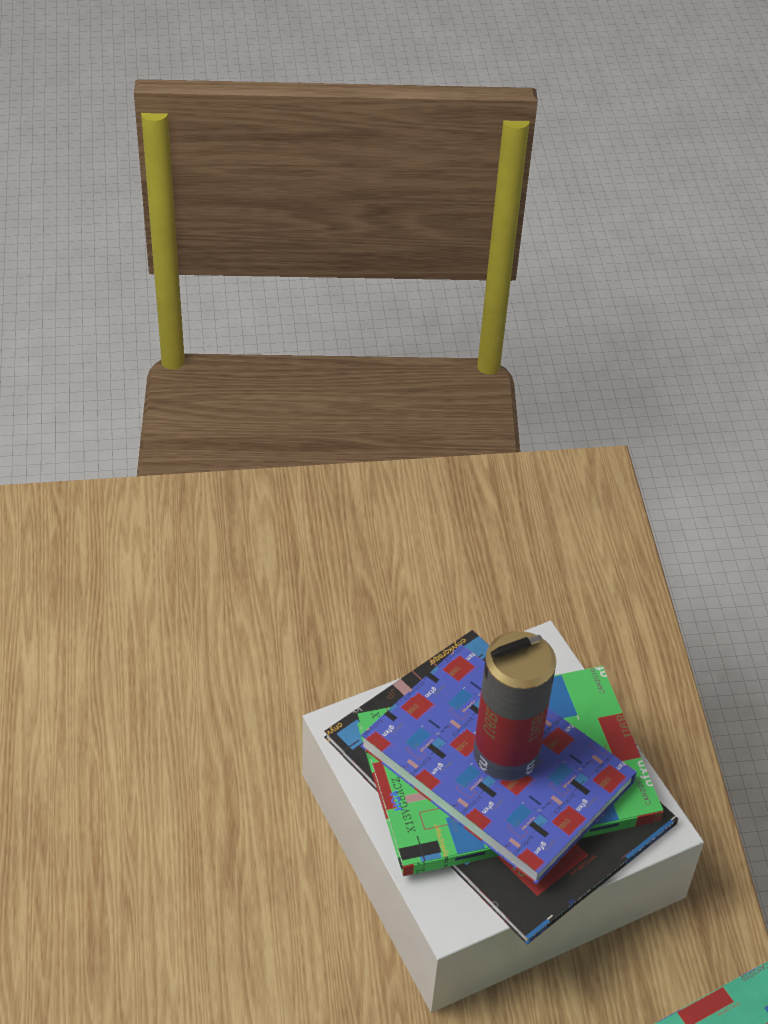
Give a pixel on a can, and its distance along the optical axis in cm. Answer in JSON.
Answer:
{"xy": [513, 708], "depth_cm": 132.5}

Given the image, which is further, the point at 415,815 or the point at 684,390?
the point at 684,390

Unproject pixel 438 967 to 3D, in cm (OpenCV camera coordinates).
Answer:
(4.2, 35.0, 135.6)

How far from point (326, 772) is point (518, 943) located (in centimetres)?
21.4

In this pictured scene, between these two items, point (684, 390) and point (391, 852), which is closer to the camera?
point (391, 852)

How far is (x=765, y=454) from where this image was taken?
2686 mm

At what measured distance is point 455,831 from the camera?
139.1 cm

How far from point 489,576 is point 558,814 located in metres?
0.375

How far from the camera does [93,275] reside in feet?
9.512

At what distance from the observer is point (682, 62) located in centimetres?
336.0

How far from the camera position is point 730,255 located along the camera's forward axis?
2.991m

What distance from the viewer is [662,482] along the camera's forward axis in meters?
2.640

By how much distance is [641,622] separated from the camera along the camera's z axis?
1684 mm

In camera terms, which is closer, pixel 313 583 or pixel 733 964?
pixel 733 964

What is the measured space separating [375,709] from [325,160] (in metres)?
0.683

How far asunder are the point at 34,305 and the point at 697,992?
5.859 feet

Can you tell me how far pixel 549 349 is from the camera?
2.822m

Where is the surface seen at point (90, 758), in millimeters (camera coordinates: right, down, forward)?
(-260, 218, 1561)
